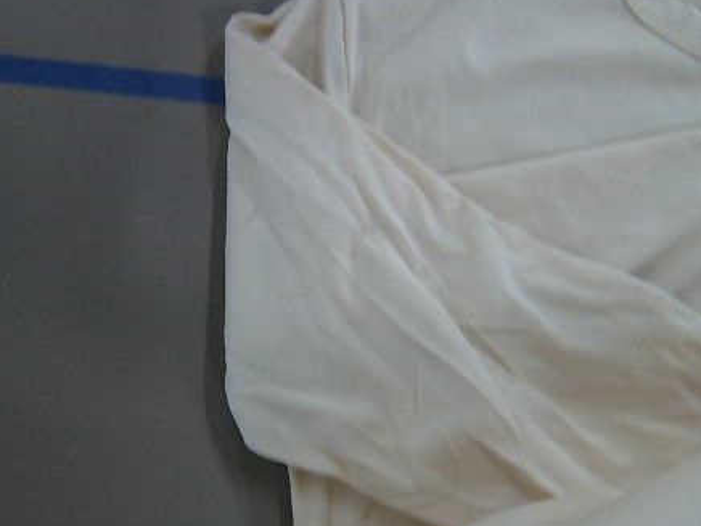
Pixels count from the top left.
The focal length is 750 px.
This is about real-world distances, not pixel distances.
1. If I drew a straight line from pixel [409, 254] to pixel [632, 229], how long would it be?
Straight line: 0.095 metres.
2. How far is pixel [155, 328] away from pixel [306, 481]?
It's about 0.081 metres.
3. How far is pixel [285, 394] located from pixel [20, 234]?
I get 0.114 metres.
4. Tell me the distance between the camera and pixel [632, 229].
It's about 0.307 metres away.
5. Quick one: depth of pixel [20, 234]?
The camera is 0.271 metres from pixel [20, 234].
